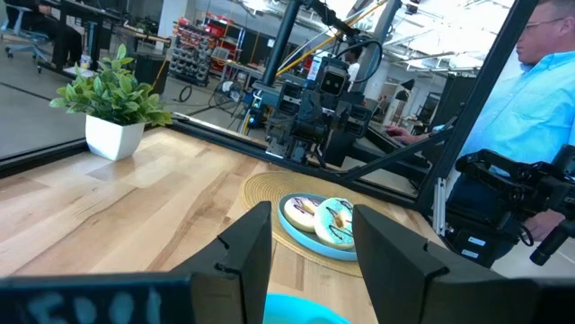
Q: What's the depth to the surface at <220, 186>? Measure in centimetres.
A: about 44.5 cm
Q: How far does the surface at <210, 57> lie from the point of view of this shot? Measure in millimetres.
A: about 3714 mm
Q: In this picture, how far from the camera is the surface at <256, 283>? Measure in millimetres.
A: about 73 mm
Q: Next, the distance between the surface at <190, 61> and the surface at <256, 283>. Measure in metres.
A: about 4.103 m
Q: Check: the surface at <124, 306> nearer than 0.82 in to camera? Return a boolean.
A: false
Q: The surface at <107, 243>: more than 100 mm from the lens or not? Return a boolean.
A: true
